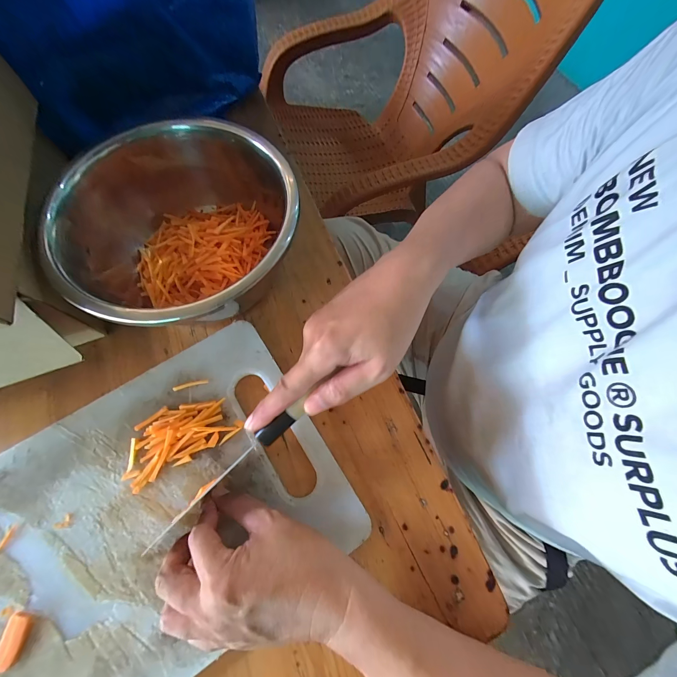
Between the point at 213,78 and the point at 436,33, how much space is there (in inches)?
25.87

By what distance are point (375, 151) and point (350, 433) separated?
0.94m

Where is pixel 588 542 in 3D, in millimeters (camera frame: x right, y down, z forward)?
(180, 147, 214)

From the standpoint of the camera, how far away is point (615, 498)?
0.19 meters

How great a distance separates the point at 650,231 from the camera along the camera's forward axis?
181 millimetres

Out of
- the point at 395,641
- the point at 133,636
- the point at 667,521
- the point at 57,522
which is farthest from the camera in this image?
the point at 57,522

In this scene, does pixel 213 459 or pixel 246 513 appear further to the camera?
pixel 213 459

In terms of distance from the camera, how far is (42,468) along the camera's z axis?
0.923ft

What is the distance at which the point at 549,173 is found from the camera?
27.4 cm

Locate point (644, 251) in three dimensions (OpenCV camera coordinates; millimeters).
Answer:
(188, -53, 183)

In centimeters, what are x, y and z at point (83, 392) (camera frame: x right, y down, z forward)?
(-27.8, 5.9, 32.3)

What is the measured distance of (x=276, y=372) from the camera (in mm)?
313

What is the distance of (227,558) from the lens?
20.7cm

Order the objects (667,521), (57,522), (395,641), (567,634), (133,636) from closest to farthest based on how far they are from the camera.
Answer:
(667,521) → (395,641) → (133,636) → (57,522) → (567,634)

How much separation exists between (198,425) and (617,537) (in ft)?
1.10

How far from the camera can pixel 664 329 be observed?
171mm

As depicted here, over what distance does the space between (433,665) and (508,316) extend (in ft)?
0.89

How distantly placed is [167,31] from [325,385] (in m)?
0.46

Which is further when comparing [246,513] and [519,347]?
[519,347]

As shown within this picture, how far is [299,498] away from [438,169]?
2.112ft

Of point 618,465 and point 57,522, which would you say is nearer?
point 618,465

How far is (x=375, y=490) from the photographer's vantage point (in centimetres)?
28.7

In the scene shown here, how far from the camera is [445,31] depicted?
73.5 centimetres
